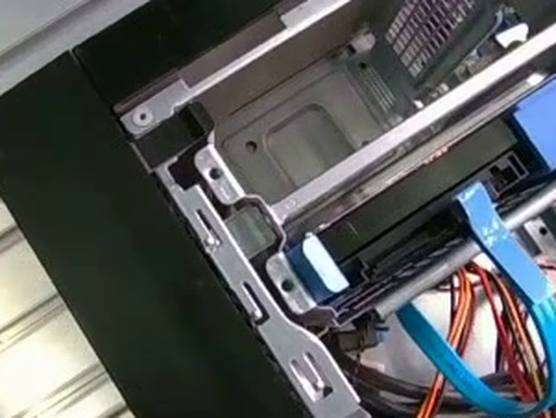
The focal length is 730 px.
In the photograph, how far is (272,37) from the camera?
0.198 metres

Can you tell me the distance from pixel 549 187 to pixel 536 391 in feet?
0.334

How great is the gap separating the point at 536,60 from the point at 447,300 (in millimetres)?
164

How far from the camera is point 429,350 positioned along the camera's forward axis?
248mm

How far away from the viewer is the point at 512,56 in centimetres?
21.7

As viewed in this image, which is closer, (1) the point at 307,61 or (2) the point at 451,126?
(2) the point at 451,126

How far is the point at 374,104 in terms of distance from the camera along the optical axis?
1.221ft

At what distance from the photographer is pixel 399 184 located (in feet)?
0.690

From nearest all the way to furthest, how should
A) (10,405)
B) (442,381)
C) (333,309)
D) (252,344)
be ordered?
1. (252,344)
2. (333,309)
3. (442,381)
4. (10,405)

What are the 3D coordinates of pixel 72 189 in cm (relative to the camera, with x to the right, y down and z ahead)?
(-5.2, -0.5, 18.3)

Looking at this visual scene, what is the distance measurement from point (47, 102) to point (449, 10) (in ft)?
0.560

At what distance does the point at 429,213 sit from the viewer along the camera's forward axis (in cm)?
21.0

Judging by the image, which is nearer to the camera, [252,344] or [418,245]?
[252,344]

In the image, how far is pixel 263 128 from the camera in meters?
0.365

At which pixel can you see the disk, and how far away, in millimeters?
[492,184], 213 millimeters

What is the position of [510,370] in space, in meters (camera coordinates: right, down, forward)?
(0.090, 0.063, 0.291)

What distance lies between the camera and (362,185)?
0.706 feet

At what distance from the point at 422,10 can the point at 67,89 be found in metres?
0.176
